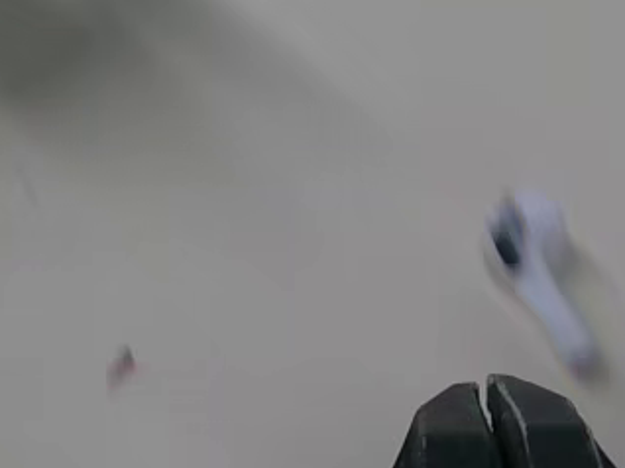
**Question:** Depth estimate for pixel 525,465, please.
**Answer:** 67 mm

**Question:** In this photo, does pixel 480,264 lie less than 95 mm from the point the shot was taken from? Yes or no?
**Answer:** no

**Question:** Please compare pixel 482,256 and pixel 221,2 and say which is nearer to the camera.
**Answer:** pixel 482,256

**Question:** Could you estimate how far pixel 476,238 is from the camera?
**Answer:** 141 mm

